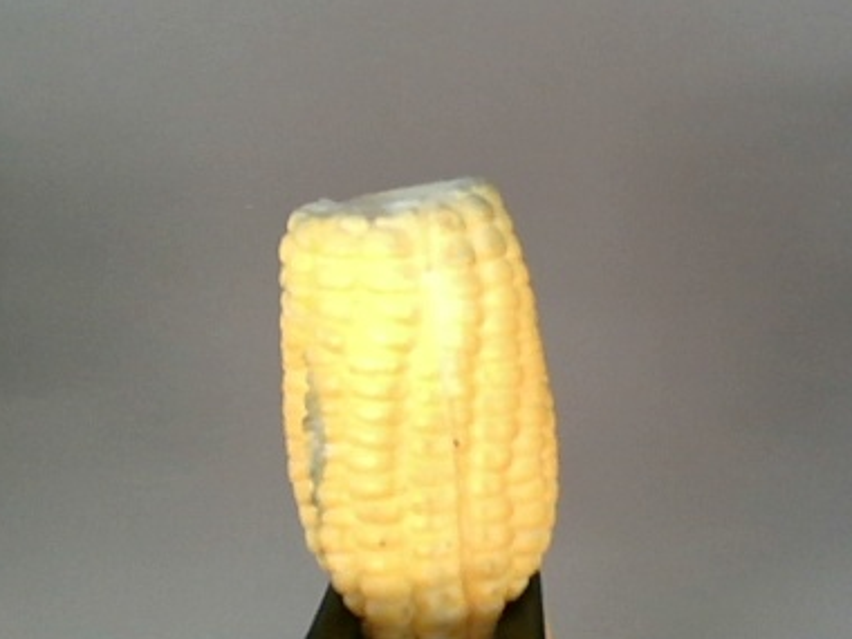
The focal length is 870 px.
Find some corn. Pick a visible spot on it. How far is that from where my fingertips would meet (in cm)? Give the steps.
Where the fingertips would meet: pixel (441, 620), depth ≈ 16.4 cm
Corn: pixel (420, 440), depth ≈ 12.4 cm
Ahead = object depth - fingertip depth = 12.4 - 16.4 = -4.0 cm
Right of the fingertips ≈ 0.0 cm
Down from the fingertips ≈ -4.0 cm
Distance = sqrt(ahead^2 + right^2 + down^2) = sqrt((-4.0)^2 + 0.0^2 + (-4.0)^2) = 5.7 cm
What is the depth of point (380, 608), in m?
0.129
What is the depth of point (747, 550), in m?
0.580
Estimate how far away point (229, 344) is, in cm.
52.4
